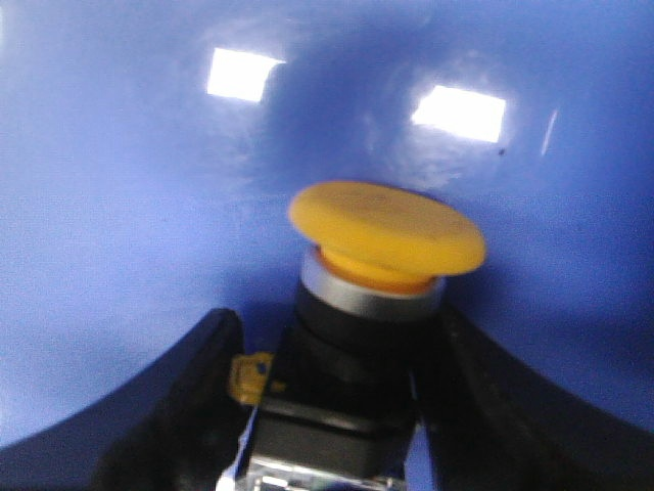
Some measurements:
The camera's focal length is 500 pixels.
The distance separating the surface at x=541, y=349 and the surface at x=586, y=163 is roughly 2 inches.
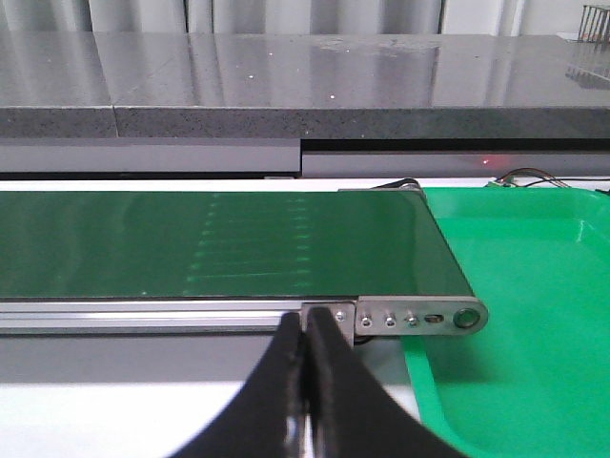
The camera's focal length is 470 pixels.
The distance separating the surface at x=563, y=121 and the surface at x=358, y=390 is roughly 24 inches.
